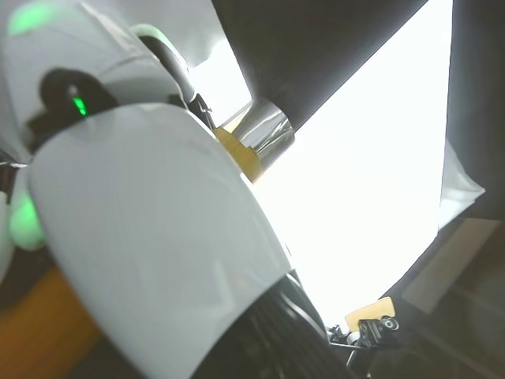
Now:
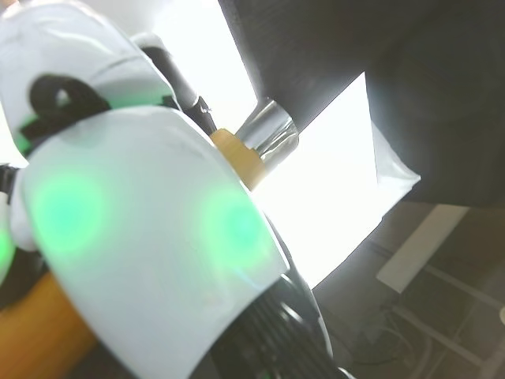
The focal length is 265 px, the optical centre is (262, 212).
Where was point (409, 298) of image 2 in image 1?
[435, 319]
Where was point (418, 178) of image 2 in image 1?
[482, 190]
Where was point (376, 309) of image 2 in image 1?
[401, 331]
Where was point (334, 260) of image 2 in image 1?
[392, 278]
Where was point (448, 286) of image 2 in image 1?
[479, 308]
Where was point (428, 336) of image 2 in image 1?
[459, 363]
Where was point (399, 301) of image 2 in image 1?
[424, 322]
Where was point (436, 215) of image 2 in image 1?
[463, 233]
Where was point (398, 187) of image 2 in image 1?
[460, 200]
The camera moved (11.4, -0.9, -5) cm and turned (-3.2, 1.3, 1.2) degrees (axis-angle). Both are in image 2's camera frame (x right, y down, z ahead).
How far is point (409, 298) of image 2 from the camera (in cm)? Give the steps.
In image 1: (435, 319)
Lens distortion: too large to triangulate
Depth ~ 205.3 cm
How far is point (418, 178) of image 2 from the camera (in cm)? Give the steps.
In image 1: (482, 190)
Lens distortion: too large to triangulate
Depth ~ 70.0 cm
